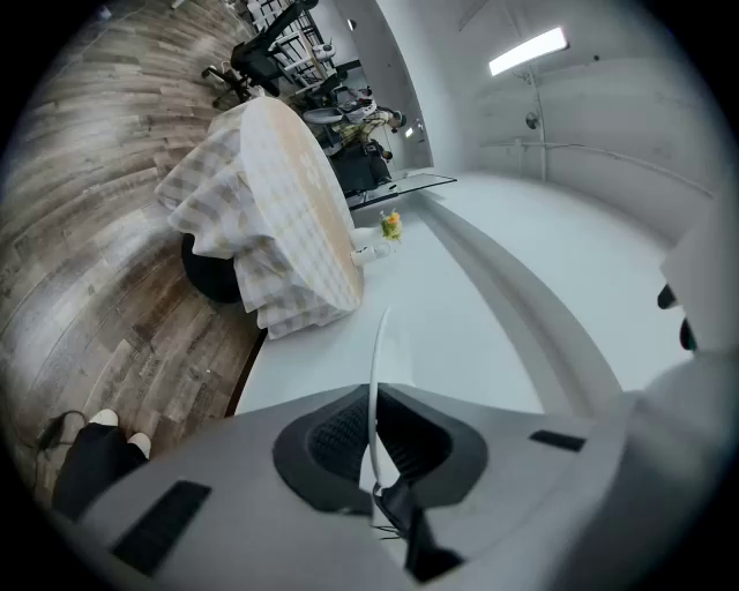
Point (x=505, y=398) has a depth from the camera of 41.5 centimetres.
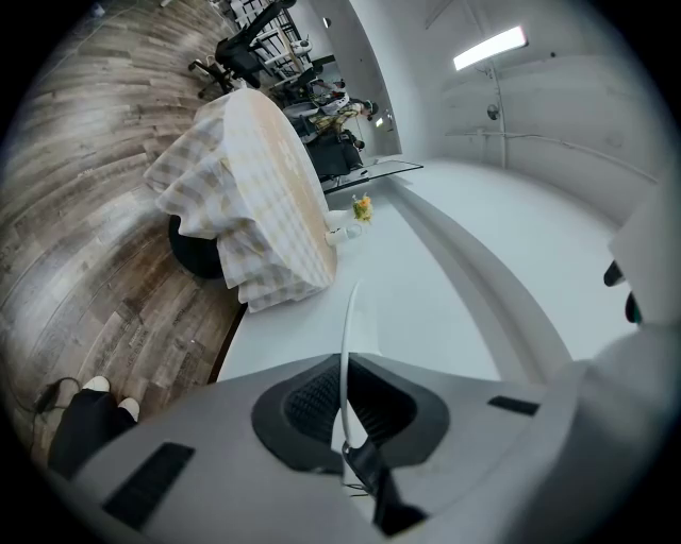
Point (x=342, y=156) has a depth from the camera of 146.1 centimetres.
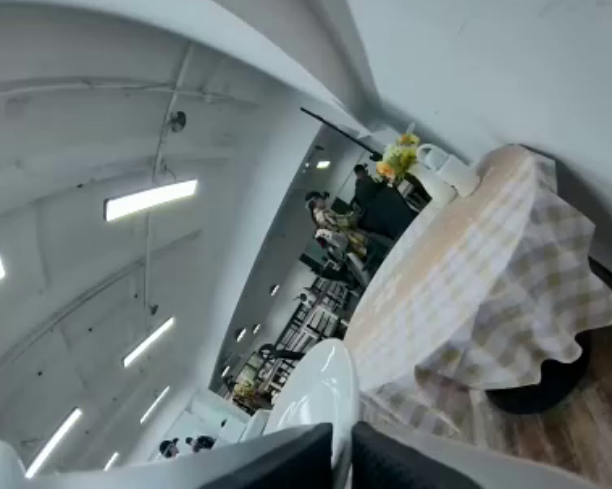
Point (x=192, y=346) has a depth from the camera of 430.8 centimetres.
